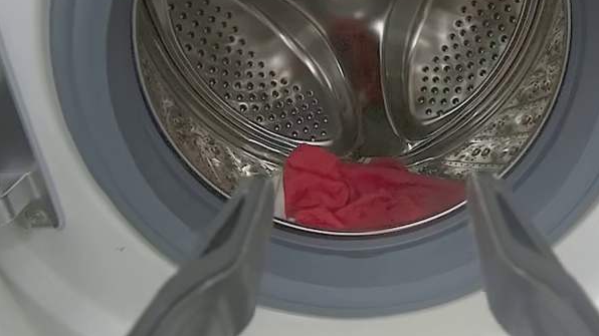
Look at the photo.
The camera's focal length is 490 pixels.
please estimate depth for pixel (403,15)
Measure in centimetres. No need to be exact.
Somewhere near 63 centimetres.

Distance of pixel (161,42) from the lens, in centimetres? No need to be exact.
Pixel (161,42) sits about 69 centimetres away.

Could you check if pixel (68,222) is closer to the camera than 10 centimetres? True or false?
false

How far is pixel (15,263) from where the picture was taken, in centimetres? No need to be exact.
Estimated at 35 centimetres.

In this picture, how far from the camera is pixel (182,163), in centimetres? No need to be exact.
Close to 41 centimetres.

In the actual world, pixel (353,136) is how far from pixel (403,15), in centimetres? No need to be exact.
19 centimetres or so.

